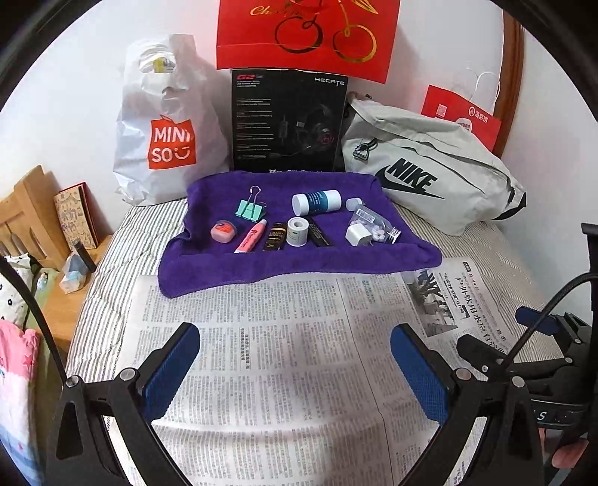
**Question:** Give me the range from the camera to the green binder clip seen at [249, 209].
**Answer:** 0.352 m

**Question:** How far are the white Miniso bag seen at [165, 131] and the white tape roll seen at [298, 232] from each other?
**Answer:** 0.269 m

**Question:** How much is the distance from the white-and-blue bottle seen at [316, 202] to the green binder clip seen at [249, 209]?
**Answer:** 0.106 m

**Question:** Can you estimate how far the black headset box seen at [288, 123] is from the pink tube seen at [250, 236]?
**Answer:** 0.235 m

